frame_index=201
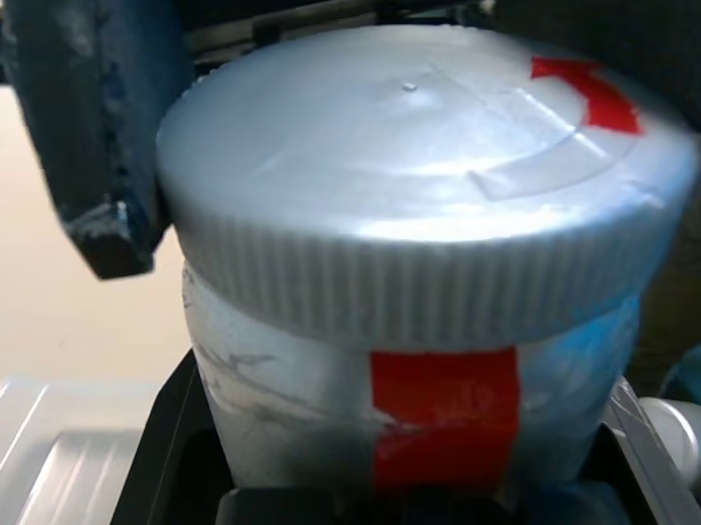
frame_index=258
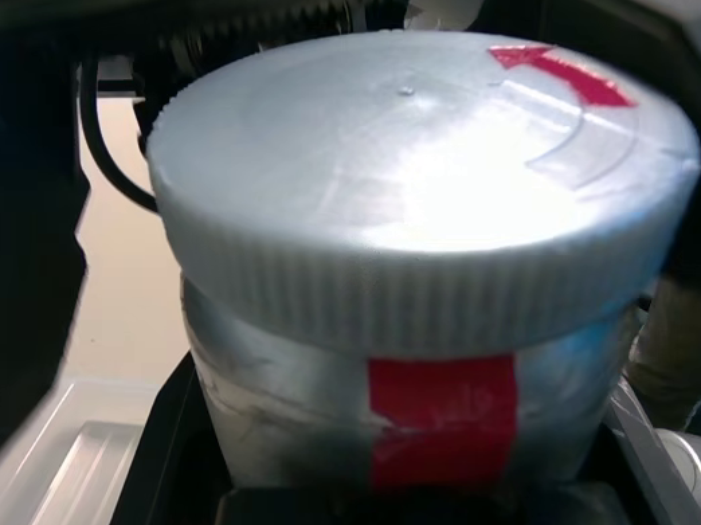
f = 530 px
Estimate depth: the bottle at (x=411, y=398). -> 2.3in
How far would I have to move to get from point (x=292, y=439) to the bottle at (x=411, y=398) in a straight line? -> 0.7in
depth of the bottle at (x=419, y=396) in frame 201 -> 2.3in
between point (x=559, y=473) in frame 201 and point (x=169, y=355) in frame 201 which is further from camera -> point (x=169, y=355) in frame 201
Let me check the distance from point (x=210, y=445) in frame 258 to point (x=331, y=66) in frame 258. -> 2.5in
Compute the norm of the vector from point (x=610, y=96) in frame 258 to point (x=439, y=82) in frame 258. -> 0.8in
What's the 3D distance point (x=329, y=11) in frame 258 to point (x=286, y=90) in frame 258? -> 1.5in
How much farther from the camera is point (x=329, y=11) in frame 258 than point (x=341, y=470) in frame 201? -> 1.3in
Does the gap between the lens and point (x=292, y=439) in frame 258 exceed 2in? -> yes
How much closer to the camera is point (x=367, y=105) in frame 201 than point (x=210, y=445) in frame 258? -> 0.9in
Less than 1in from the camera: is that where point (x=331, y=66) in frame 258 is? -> no
